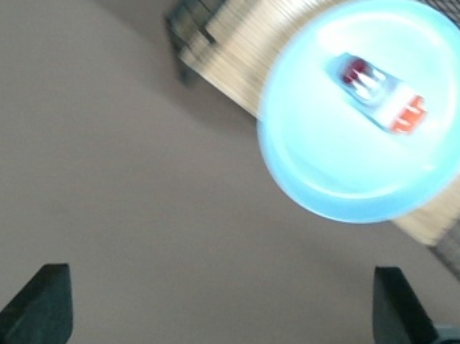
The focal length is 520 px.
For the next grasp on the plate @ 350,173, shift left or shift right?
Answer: right
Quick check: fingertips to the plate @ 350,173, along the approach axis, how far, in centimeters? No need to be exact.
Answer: 27 cm
